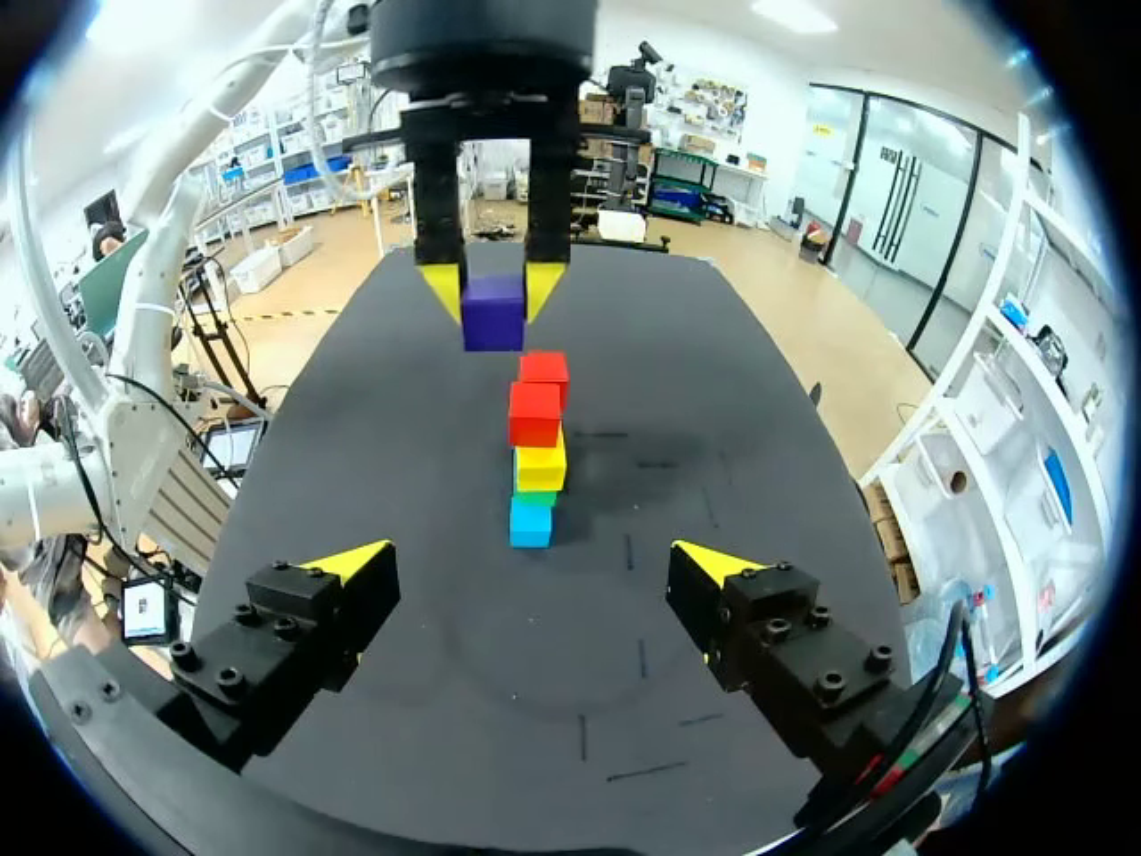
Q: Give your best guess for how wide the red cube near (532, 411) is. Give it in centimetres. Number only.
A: 3.1
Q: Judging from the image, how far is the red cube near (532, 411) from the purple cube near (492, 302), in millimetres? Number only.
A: 76
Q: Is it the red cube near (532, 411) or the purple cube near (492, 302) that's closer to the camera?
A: purple cube
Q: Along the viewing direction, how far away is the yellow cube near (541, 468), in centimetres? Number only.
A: 23.5
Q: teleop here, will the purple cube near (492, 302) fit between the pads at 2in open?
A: Yes.
